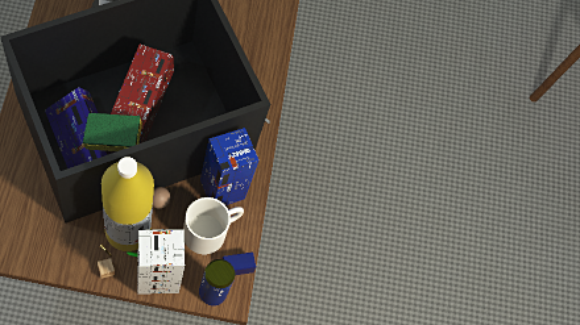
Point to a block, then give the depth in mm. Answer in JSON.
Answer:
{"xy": [241, 262], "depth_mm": 1527}

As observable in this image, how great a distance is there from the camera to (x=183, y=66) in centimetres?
171.5

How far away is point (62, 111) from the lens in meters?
1.569

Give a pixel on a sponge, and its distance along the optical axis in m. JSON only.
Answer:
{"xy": [111, 132], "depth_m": 1.454}

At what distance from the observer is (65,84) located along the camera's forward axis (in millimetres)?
1649

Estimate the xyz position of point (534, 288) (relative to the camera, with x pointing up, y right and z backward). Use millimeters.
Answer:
(-382, 726, -2589)

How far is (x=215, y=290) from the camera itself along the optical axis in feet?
4.657

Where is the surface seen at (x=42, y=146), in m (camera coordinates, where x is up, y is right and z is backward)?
(0.028, -0.421, -1.362)

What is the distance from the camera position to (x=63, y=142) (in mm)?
1556

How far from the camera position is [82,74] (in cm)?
165.1

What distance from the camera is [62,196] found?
4.634ft

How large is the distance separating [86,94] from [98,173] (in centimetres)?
25.5

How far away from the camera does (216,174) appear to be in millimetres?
1474

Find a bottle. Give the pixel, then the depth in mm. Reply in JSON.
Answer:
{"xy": [127, 203], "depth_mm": 1319}
